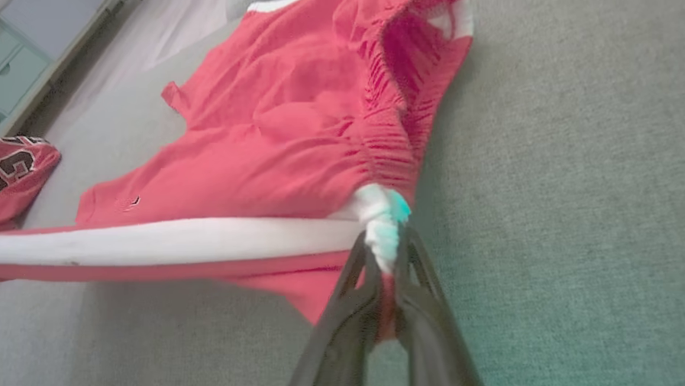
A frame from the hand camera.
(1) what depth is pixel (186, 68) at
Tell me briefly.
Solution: It's roughly 0.435 meters from the lens.
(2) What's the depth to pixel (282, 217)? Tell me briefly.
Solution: 0.135 meters, roughly.
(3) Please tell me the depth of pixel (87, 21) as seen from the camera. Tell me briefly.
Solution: 2.507 meters from the camera.
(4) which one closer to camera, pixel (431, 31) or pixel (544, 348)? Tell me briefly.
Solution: Pixel (544, 348) sits closer.
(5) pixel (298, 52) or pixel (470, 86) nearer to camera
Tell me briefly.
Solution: The closer one is pixel (470, 86).
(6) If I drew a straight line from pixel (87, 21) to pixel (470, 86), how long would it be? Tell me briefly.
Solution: It's about 3.007 meters.
